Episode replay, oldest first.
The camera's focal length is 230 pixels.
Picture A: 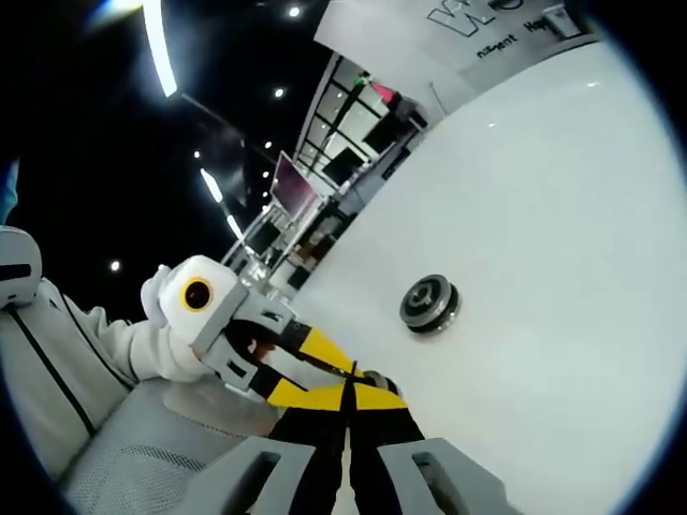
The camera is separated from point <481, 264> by 0.147 m.
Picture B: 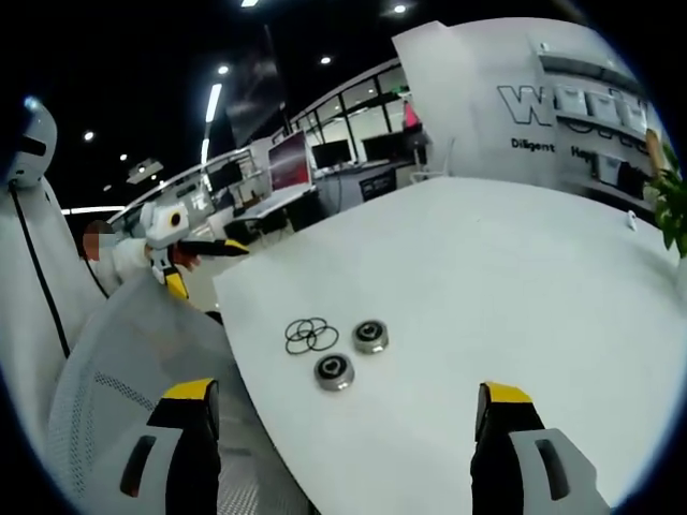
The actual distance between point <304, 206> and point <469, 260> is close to 2.731 m.
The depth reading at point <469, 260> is 0.359 m.
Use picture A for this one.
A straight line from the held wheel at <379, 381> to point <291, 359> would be 0.231 m long.
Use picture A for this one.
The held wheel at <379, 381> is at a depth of 0.124 m.
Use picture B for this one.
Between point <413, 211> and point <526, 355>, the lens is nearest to point <526, 355>.
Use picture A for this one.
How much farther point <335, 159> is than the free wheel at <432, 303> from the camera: 2.434 m.
